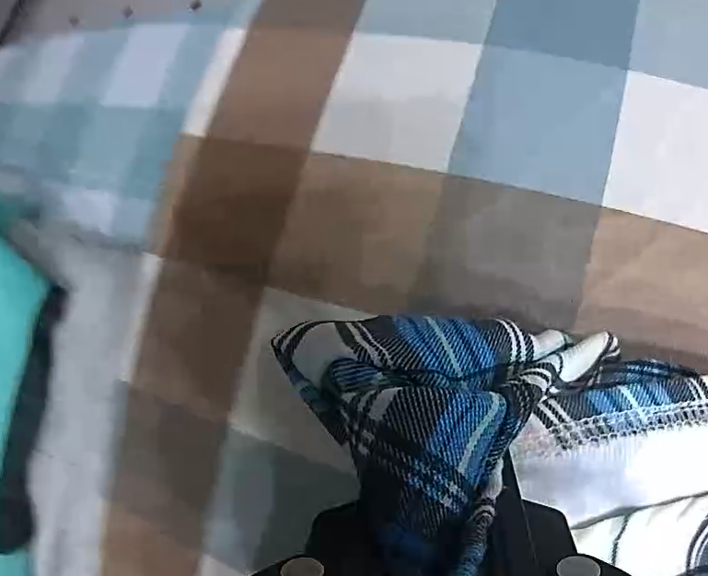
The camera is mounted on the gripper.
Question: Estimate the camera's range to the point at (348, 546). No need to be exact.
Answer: approximately 86 millimetres

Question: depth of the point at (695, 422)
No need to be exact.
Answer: approximately 123 millimetres

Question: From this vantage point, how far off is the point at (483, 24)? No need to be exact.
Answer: approximately 220 millimetres

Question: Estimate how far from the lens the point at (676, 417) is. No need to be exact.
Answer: approximately 124 millimetres

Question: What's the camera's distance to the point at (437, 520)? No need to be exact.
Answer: approximately 89 millimetres

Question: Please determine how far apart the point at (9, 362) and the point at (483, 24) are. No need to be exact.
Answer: approximately 264 millimetres

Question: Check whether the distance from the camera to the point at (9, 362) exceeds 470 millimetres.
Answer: no

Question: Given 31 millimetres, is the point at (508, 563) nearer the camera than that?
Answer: no

